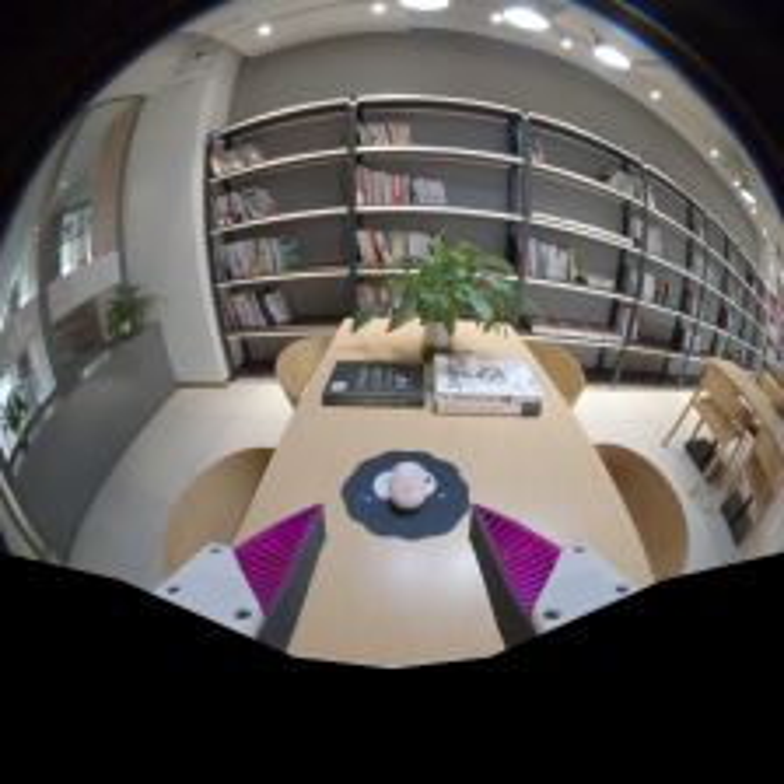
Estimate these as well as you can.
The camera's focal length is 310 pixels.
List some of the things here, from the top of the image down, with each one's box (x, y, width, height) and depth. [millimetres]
1. green potted plant: [354, 234, 188, 116]; 748 mm
2. white book: [266, 290, 24, 36]; 2257 mm
3. wooden desk: [234, 318, 420, 347]; 344 mm
4. wooden chair: [276, 336, 56, 70]; 1074 mm
5. wooden chair: [525, 340, 59, 66]; 1062 mm
6. white book: [434, 354, 108, 48]; 739 mm
7. black book: [322, 360, 102, 46]; 766 mm
8. wooden chair: [164, 448, 109, 130]; 538 mm
9. black scalloped placemat: [343, 452, 126, 87]; 491 mm
10. pink round object: [388, 462, 39, 49]; 477 mm

